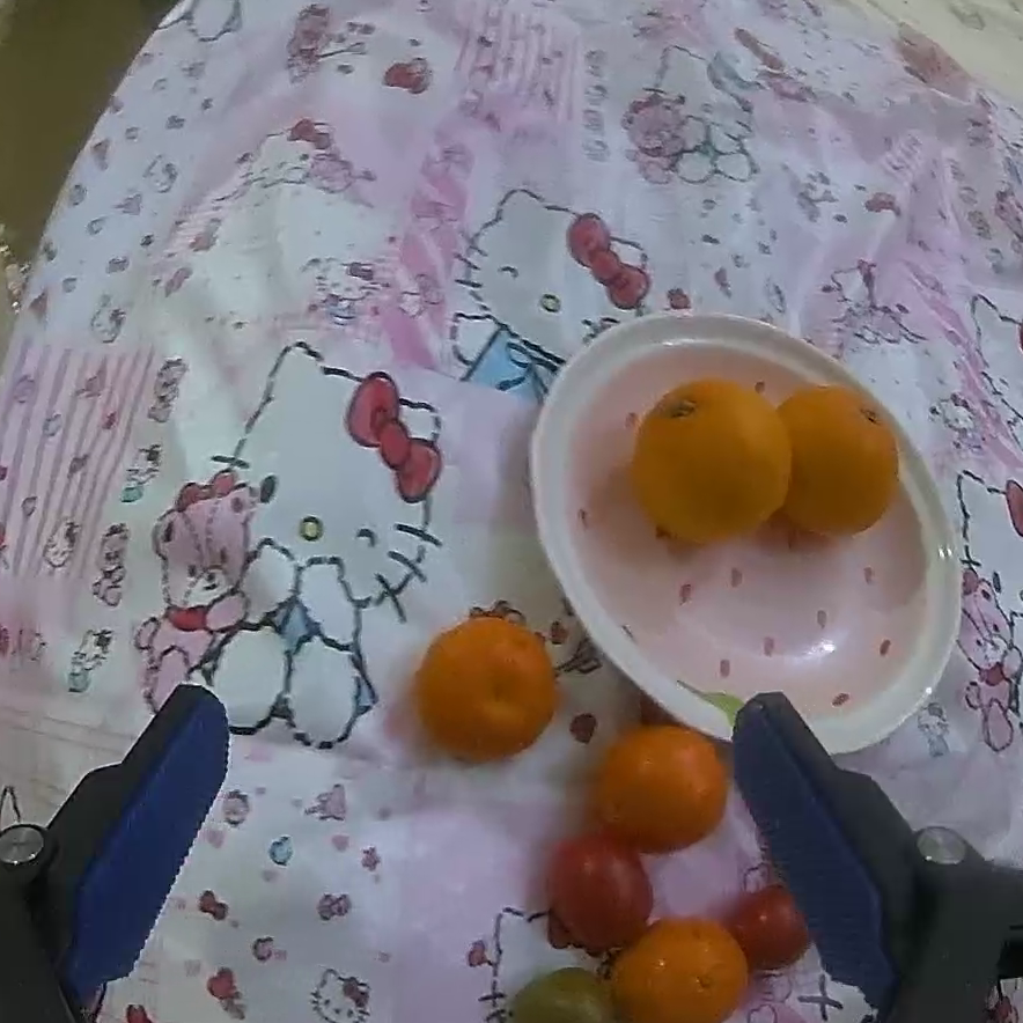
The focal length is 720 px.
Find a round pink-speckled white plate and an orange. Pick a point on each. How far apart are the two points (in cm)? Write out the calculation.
Round pink-speckled white plate: pixel (843, 623), depth ~ 27.1 cm
Orange: pixel (707, 471), depth ~ 23.9 cm
Gap in the image plane ~ 9.6 cm
Depth gap = 27.1 - 23.9 = 3.2 cm
Distance = sqrt(gap in the image plane**2 + depth gap**2) = sqrt(9.6**2 + 3.2**2) = 10.1 cm
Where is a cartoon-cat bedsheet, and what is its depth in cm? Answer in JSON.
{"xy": [457, 126], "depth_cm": 35.2}
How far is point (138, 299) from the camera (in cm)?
28.6
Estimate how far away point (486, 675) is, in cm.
20.7
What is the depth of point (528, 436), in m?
0.276
